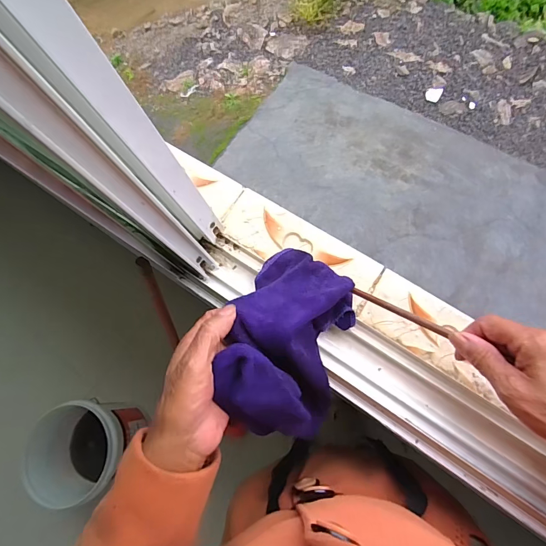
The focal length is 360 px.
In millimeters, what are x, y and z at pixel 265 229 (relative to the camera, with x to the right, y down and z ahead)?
(-9, -54, 446)

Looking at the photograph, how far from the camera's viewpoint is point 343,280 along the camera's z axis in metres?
0.367

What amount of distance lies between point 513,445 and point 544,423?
115 mm

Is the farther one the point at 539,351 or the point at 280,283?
the point at 280,283

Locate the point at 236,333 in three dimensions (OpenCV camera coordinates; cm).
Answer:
(-3.1, 5.2, 31.5)

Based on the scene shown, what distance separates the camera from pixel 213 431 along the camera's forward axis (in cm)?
29.3

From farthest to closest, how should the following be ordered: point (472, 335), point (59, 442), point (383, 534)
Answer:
point (59, 442), point (472, 335), point (383, 534)

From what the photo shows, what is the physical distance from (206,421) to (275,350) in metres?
0.078

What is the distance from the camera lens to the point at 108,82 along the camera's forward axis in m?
0.204

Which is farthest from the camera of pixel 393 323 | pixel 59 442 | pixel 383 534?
pixel 59 442

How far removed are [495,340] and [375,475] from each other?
0.251 meters

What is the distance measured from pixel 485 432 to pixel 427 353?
0.087 m

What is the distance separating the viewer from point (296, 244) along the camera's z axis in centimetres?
43.5

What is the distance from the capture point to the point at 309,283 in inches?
14.33

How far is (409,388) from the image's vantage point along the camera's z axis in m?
0.371

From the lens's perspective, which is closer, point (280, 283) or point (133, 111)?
point (133, 111)

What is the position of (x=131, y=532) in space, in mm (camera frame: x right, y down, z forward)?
(-99, 182, 264)

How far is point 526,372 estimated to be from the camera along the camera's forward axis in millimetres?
272

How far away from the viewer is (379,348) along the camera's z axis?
1.281ft

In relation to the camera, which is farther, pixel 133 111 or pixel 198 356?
pixel 198 356

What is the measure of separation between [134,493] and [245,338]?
133mm

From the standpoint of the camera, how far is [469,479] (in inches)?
13.31
